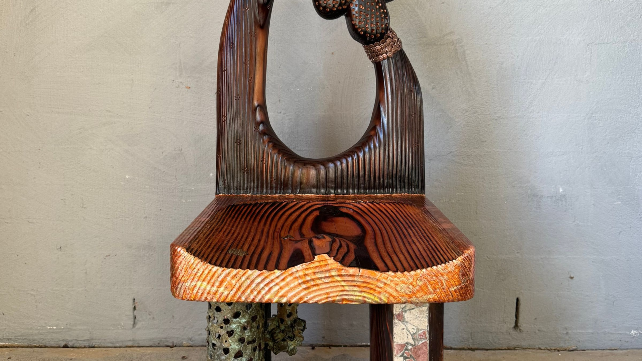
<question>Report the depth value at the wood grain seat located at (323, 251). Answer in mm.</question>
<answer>896 mm</answer>
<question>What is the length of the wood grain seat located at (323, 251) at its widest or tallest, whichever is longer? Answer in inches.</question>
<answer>17.7 in</answer>
